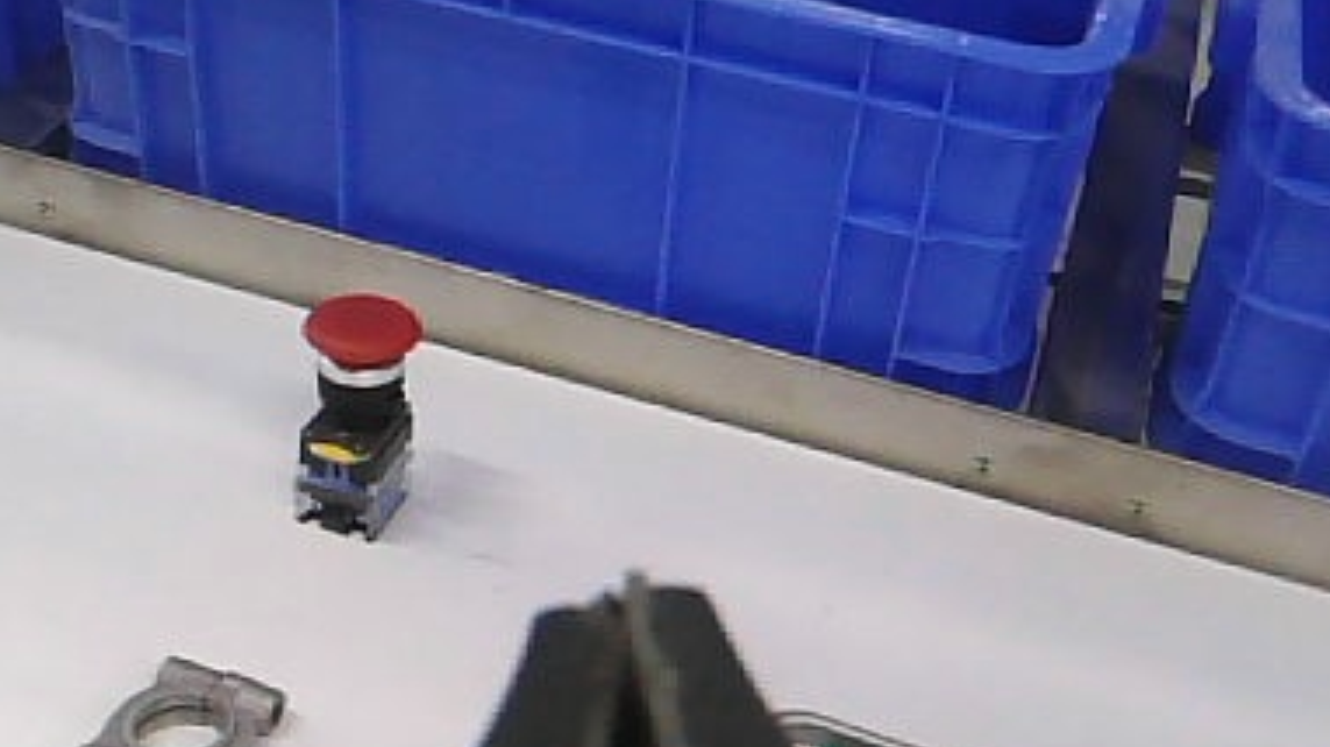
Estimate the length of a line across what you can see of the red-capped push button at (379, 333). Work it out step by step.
Actual size ≈ 3.7 cm
Opposite edges: (305, 333), (420, 333)
Size in pixels = 420 − 305 = 115 px
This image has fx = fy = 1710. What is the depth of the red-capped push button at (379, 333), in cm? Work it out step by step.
Distance = focal length × actual size ÷ size in pixels = 1710 × 3.7 ÷ 115 = 55.0 cm
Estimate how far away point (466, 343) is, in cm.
70.0
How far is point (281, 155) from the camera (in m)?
0.70
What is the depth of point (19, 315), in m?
0.69
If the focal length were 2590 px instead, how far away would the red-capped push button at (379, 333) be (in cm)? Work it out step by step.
Distance = focal length × actual size ÷ size in pixels = 2590 × 3.7 ÷ 115 = 83.3 cm
